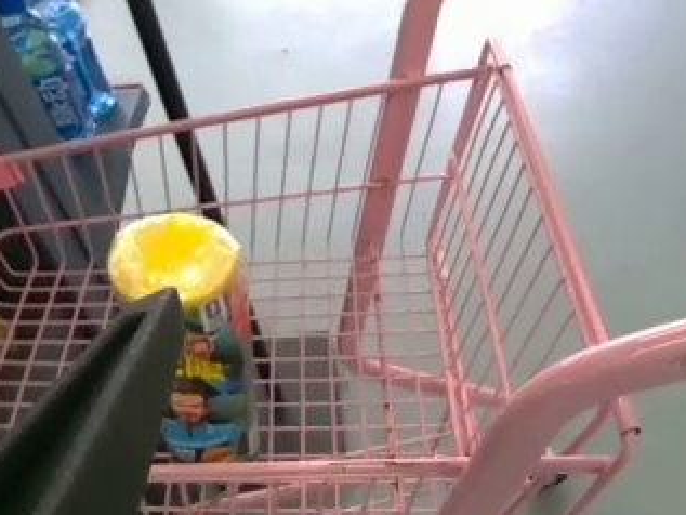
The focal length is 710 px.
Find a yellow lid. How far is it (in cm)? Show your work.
Location: (174, 249)
Edge pixels: (111, 252), (236, 265)
Span in pixels = √((236 − 111)² + (265 − 252)²) = 126 px
True span ≈ 6.6 cm
Distance from the camera = focal length × true span ÷ span in pixels = 710 × 6.6 ÷ 126 = 37.2 cm
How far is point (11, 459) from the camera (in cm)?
8.4
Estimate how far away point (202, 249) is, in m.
0.381
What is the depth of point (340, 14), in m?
2.254
